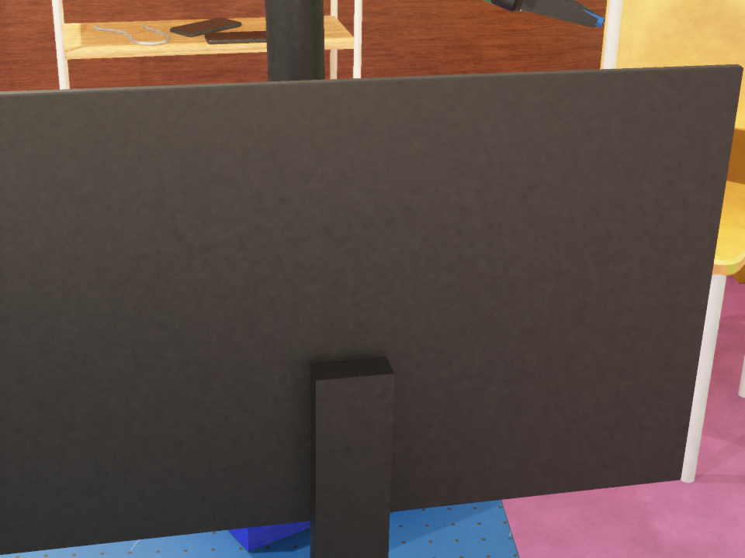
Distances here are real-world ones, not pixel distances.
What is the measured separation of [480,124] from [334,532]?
315mm

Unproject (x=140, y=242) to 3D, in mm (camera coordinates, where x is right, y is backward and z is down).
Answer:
(-150, -792, -23)

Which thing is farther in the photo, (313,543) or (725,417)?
(725,417)

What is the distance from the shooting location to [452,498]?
3.057 ft

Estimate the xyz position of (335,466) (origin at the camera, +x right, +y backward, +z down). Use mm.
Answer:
(-26, -865, 133)

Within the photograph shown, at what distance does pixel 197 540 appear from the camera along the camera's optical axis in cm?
112.2

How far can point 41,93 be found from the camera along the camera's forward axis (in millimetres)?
739

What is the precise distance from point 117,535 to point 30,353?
161mm

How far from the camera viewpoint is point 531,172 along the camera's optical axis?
2.723 feet

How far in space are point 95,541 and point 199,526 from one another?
0.246 feet

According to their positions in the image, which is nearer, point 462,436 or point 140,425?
point 140,425

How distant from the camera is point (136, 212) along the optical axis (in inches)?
30.81

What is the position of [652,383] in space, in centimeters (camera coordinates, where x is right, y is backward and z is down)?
(21.3, -92.6, 7.9)

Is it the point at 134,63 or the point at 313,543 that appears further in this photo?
the point at 134,63

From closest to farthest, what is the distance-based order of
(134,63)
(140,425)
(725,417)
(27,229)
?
(27,229), (140,425), (725,417), (134,63)

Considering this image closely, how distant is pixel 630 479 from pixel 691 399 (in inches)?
3.17

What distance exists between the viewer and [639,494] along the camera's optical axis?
2.267 m

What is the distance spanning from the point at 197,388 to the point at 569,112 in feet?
1.039

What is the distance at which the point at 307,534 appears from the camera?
3.719 feet

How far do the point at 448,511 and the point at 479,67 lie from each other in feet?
9.818

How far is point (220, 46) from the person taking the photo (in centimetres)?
239.6

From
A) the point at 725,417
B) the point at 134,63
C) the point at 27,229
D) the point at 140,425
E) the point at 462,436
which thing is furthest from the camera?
the point at 134,63

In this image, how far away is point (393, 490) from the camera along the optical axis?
0.917 metres
